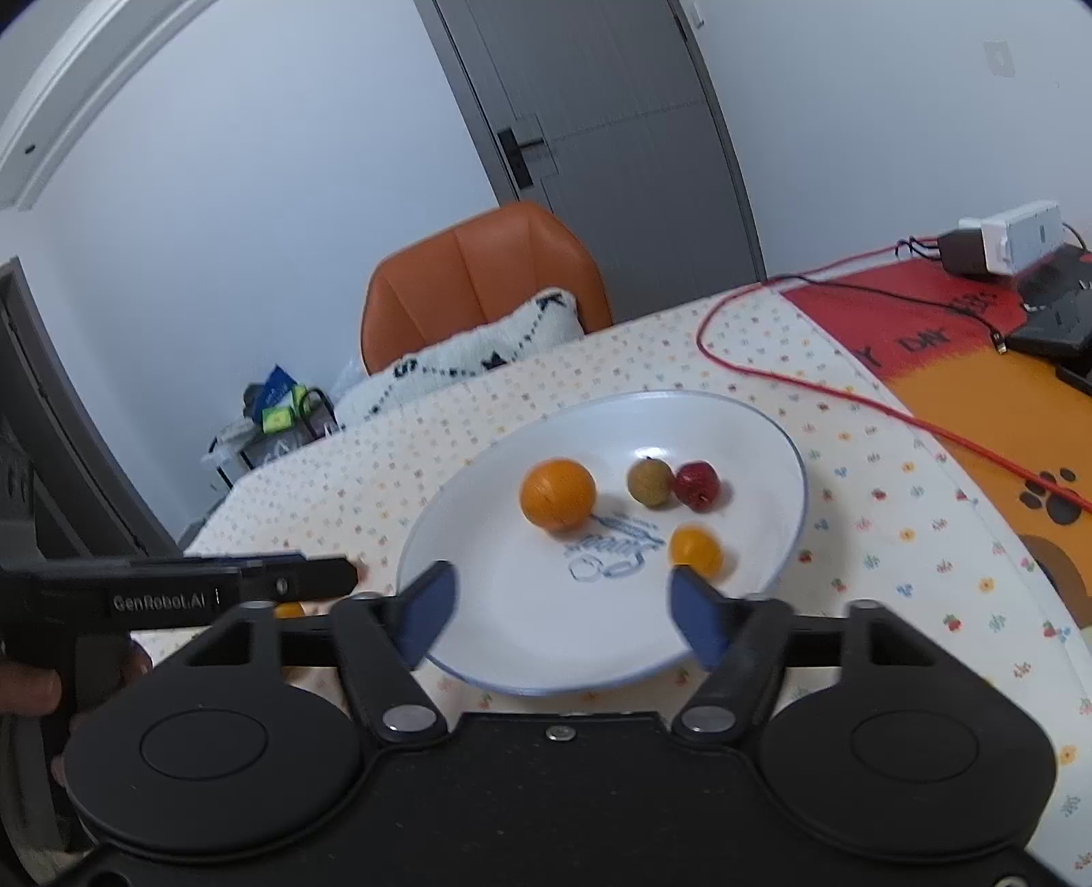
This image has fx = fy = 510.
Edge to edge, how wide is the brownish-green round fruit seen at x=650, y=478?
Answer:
around 2.5 cm
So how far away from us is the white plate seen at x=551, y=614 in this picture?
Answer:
around 24.3 cm
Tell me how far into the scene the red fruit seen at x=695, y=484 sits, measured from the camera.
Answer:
around 25.4 cm
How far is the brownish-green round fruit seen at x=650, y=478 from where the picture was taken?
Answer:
around 27.0 cm
